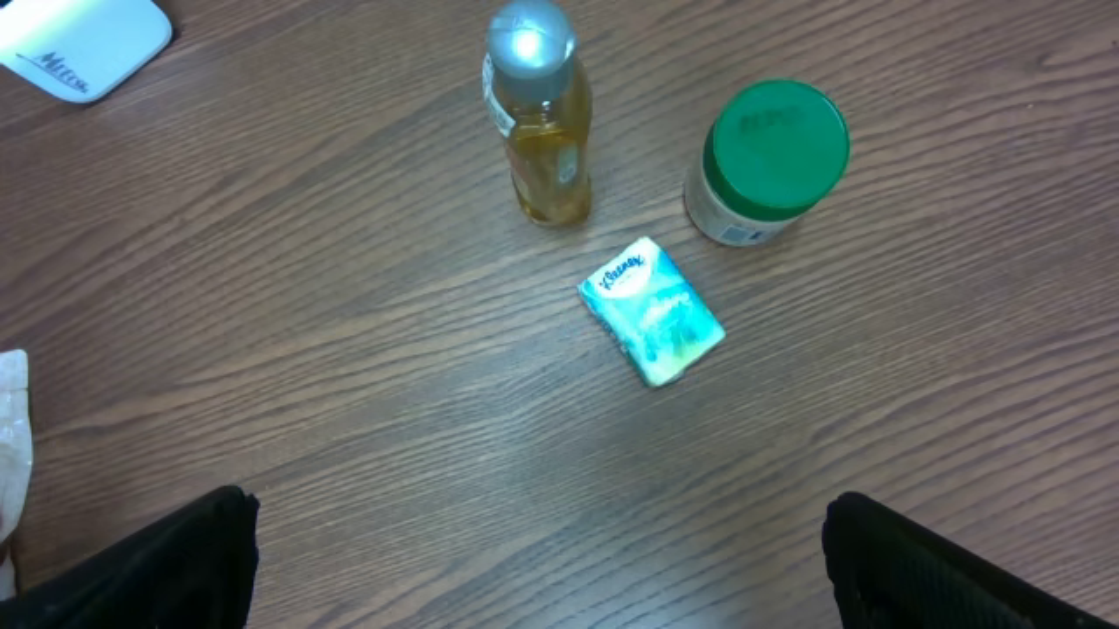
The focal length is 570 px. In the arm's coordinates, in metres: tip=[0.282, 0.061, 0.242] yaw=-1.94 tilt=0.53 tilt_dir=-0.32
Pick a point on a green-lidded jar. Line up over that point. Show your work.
Green-lidded jar: at (768, 158)
Where the gripper would land: (569, 413)
Error right in the image ≈ 0.096 m
Error up in the image ≈ 0.127 m
Image right, in the arm's axes = (cos(yaw), sin(yaw)) = (cos(-1.94), sin(-1.94)) = (-0.361, -0.933)
Image up, in the arm's axes = (-sin(yaw), cos(yaw)) = (0.933, -0.361)
Move = error right × image right + error up × image up = 0.096 × (-0.361, -0.933) + 0.127 × (0.933, -0.361) = (0.084, -0.135) m
New position = tip + move = (0.282, 0.061) + (0.084, -0.135) = (0.366, -0.074) m
Distance to move = √(0.084² + (-0.135)²) = 0.159 m
Lined up before the move (within 0.02 m)? 0.159 ≥ 0.02, so no
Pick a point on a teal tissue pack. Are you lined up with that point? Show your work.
Teal tissue pack: at (653, 313)
Where the gripper would land: (569, 413)
Error right in the image ≈ 0.047 m
Error up in the image ≈ 0.058 m
Image right, in the arm's axes = (cos(yaw), sin(yaw)) = (cos(-1.94), sin(-1.94)) = (-0.361, -0.933)
Image up, in the arm's axes = (-sin(yaw), cos(yaw)) = (0.933, -0.361)
Move = error right × image right + error up × image up = 0.047 × (-0.361, -0.933) + 0.058 × (0.933, -0.361) = (0.037, -0.065) m
New position = tip + move = (0.282, 0.061) + (0.037, -0.065) = (0.319, -0.004) m
Distance to move = √(0.037² + (-0.065)²) = 0.075 m
Lined up (within 0.02 m)? 0.075 ≥ 0.02, so no
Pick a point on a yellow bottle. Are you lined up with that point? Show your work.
Yellow bottle: at (537, 121)
Where the gripper would land: (569, 413)
Error right in the image ≈ -0.012 m
Error up in the image ≈ 0.124 m
Image right, in the arm's axes = (cos(yaw), sin(yaw)) = (cos(-1.94), sin(-1.94)) = (-0.361, -0.933)
Image up, in the arm's axes = (-sin(yaw), cos(yaw)) = (0.933, -0.361)
Move = error right × image right + error up × image up = -0.012 × (-0.361, -0.933) + 0.124 × (0.933, -0.361) = (0.120, -0.034) m
New position = tip + move = (0.282, 0.061) + (0.120, -0.034) = (0.402, 0.027) m
Distance to move = √(0.120² + (-0.034)²) = 0.125 m
Lined up (within 0.02 m)? 0.125 ≥ 0.02, so no
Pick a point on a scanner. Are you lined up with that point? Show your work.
Scanner: at (79, 41)
Where the gripper would land: (569, 413)
Error right in the image ≈ -0.300 m
Error up in the image ≈ 0.225 m
Image right, in the arm's axes = (cos(yaw), sin(yaw)) = (cos(-1.94), sin(-1.94)) = (-0.361, -0.933)
Image up, in the arm's axes = (-sin(yaw), cos(yaw)) = (0.933, -0.361)
Move = error right × image right + error up × image up = -0.300 × (-0.361, -0.933) + 0.225 × (0.933, -0.361) = (0.318, 0.199) m
New position = tip + move = (0.282, 0.061) + (0.318, 0.199) = (0.600, 0.260) m
Distance to move = √(0.318² + 0.199²) = 0.375 m
Lined up (within 0.02 m)? 0.375 ≥ 0.02, so no
